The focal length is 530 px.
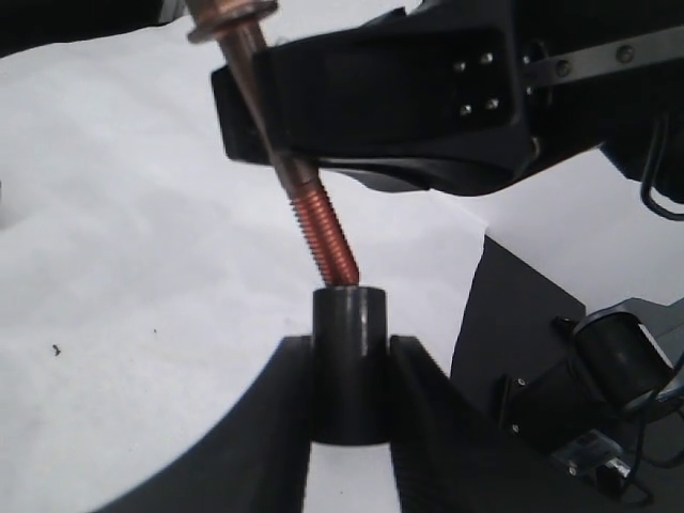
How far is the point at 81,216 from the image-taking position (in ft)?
1.567

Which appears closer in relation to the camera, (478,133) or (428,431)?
(428,431)

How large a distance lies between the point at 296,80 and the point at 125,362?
1.139 feet

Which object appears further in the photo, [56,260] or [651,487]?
[651,487]

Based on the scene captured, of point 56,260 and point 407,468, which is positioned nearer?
point 407,468

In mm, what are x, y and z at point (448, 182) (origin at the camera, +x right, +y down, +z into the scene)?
(31, -15, 153)

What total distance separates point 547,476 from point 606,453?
53.2 cm

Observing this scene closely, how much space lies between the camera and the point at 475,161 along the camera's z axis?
13.4 cm

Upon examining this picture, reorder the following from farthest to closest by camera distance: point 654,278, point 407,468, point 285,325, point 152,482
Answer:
point 654,278 → point 285,325 → point 407,468 → point 152,482

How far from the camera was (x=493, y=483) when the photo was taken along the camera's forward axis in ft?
0.210

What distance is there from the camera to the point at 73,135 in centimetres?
54.4

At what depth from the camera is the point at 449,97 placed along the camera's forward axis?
13.1 centimetres

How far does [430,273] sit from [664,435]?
33.6 cm

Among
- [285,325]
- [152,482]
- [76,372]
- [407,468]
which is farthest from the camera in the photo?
[285,325]

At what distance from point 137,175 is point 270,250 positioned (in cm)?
15.7

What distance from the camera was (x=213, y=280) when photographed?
498 mm

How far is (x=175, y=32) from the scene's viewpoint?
2.614 feet

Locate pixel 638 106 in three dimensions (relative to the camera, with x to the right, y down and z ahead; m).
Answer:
(0.075, -0.032, 0.135)

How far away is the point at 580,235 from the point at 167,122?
58.5cm

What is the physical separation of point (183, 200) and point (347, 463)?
305mm

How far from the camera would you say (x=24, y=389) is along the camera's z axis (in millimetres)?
356

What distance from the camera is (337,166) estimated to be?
134mm

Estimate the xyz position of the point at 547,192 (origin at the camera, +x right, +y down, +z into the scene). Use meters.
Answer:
(0.295, -0.058, 0.763)
